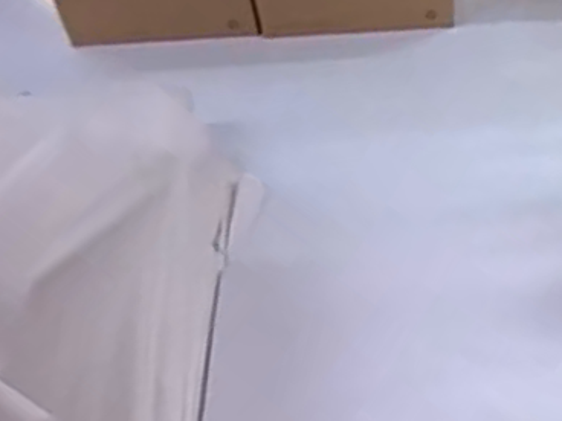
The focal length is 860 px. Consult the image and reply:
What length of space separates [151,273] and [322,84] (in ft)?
1.345

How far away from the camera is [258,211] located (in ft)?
2.957

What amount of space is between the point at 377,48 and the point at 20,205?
65.6cm

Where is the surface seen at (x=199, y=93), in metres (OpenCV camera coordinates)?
(-0.093, -0.138, 1.040)

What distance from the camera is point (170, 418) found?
65.8 cm

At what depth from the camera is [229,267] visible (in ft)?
2.784

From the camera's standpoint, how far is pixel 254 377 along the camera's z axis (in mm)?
728

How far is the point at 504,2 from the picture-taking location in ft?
4.091

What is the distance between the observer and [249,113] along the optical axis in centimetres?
101.6

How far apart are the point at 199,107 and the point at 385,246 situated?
1.021 ft

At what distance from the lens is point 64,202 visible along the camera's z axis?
21.50 inches

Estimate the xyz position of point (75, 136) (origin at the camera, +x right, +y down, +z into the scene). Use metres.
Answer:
(-0.124, -0.047, 0.568)

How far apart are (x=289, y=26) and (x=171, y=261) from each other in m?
0.473

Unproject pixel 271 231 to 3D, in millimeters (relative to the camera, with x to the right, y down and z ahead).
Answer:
(-7, 19, 874)

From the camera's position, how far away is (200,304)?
0.777 m

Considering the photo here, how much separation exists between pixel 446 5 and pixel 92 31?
465 millimetres

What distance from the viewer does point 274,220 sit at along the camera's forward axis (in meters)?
0.883
